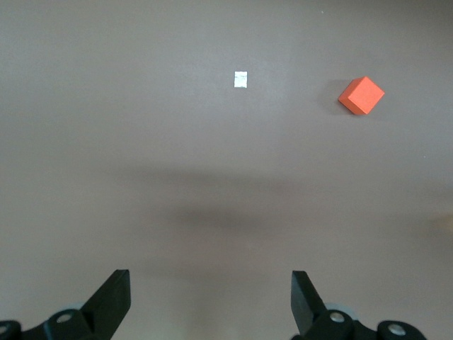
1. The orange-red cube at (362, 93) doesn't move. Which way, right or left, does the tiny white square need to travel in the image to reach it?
right
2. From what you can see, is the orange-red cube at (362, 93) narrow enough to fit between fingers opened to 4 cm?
no
